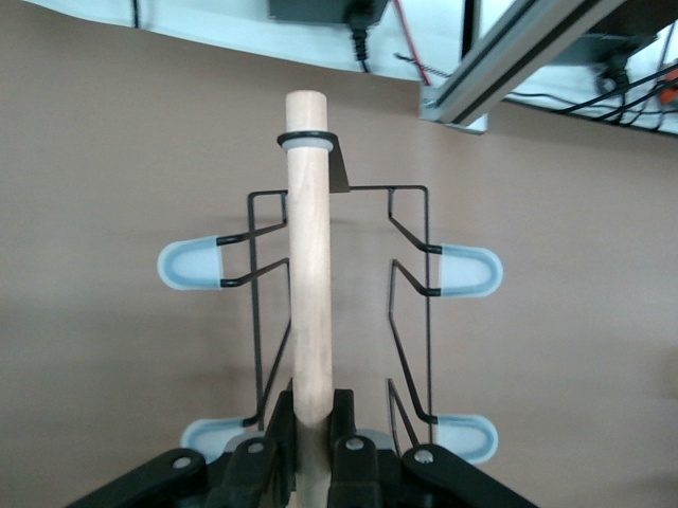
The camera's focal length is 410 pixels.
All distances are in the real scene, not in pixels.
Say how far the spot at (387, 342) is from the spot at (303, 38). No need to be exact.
33 cm.
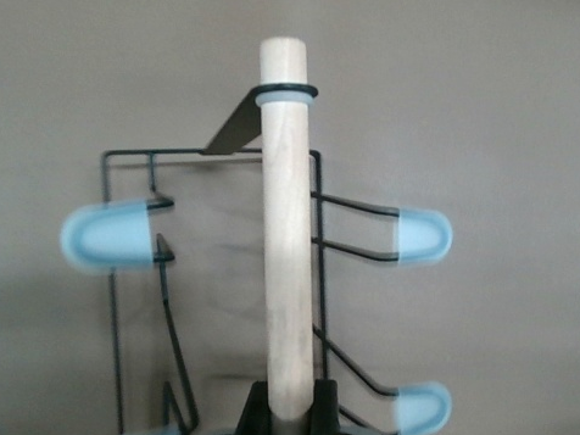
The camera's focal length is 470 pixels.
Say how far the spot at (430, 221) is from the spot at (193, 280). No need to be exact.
19 cm.
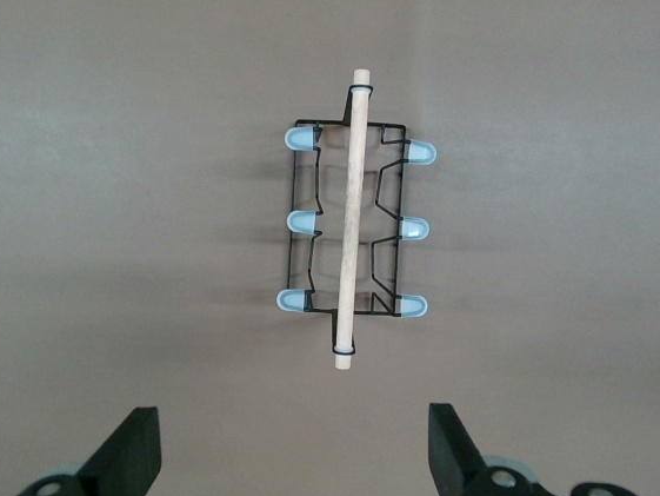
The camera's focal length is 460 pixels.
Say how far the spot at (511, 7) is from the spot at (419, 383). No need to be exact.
46 cm.
